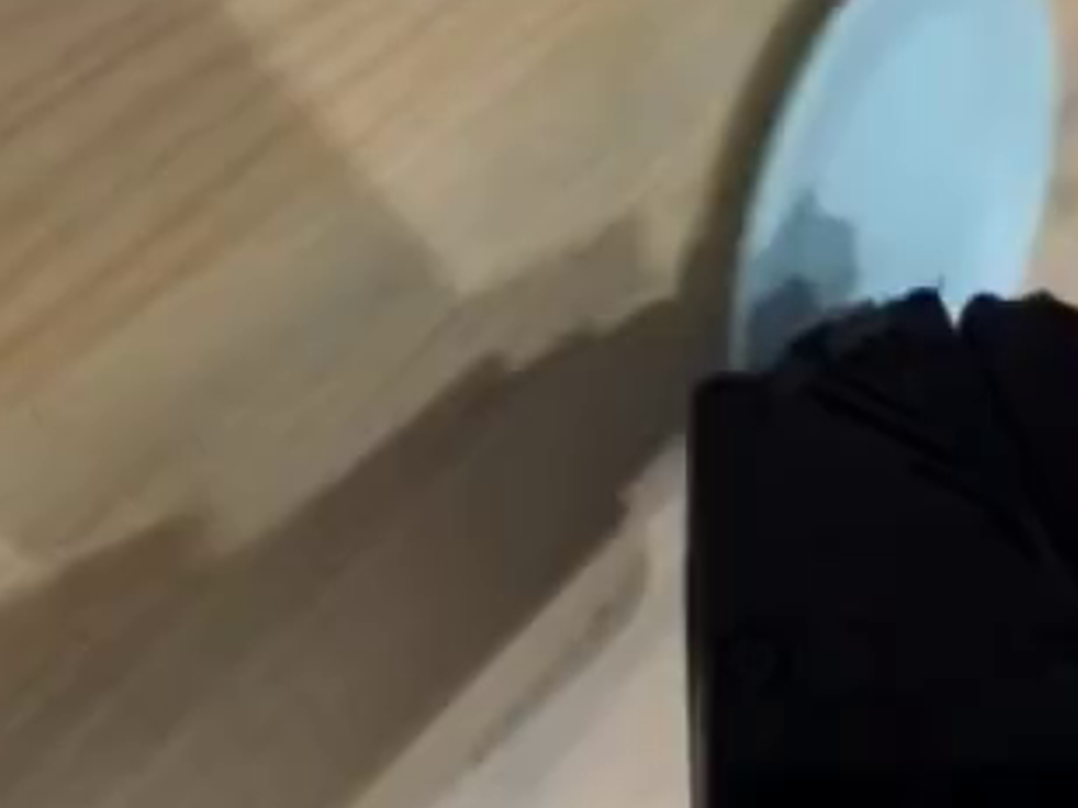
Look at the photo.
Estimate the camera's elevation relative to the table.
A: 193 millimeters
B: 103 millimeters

B

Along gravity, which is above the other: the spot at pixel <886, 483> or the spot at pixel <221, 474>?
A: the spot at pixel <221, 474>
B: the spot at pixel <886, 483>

B

